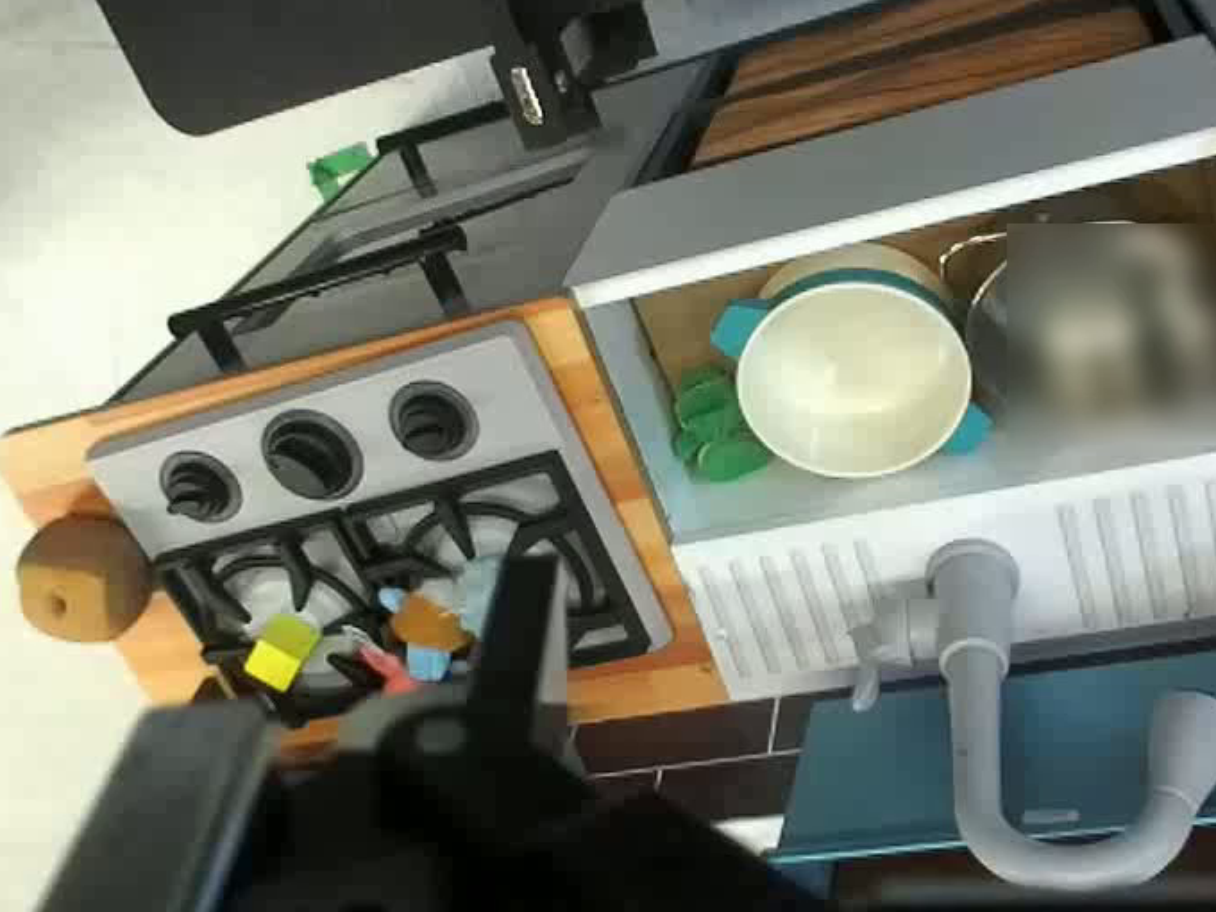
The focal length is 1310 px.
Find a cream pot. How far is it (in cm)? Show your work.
Position in the image: (853, 376)
Edge pixels: (737, 394), (962, 336)
Span in the image = sqrt((962 - 737)^2 + (394 - 336)^2) = 232 px
Actual span ≈ 12.5 cm
Distance = focal length * actual span / span in the image = 1310 * 12.5 / 232 = 70.6 cm
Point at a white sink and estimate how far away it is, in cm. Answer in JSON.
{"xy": [782, 591], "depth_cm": 74.4}
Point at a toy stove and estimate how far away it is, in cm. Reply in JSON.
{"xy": [380, 428], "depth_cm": 71.9}
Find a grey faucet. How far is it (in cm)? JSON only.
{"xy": [979, 744], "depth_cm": 62.0}
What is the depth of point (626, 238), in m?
0.734
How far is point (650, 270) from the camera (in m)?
0.685
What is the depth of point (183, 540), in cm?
78.4
